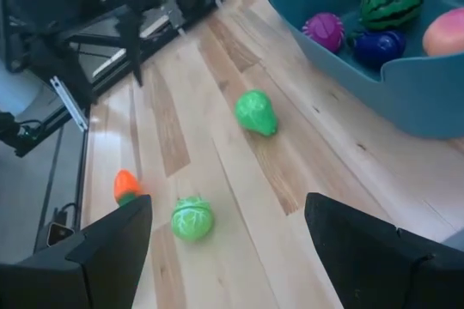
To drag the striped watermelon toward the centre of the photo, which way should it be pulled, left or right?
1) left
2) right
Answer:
1
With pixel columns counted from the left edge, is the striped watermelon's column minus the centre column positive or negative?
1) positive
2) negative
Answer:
1
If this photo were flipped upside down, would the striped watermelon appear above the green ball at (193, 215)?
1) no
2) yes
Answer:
1
